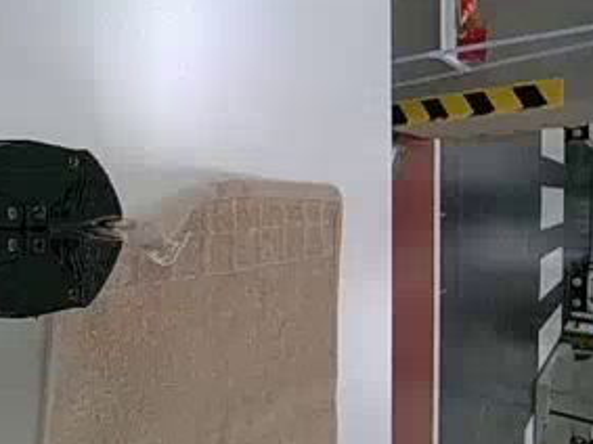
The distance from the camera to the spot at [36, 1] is 24.6 centimetres.
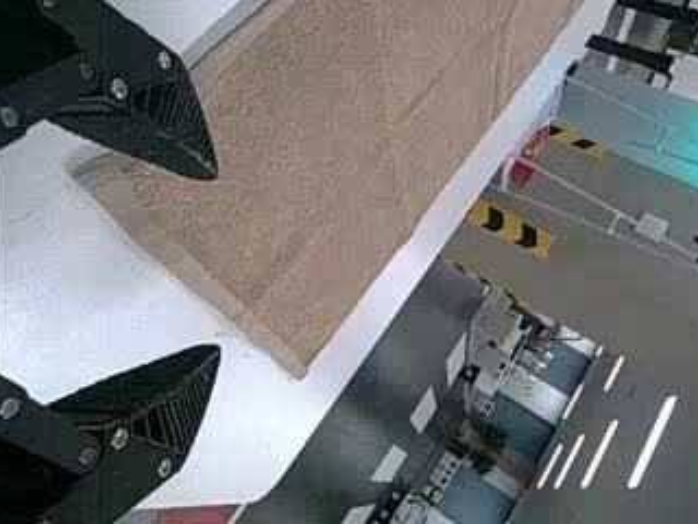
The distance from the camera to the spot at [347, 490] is 528.4 centimetres.
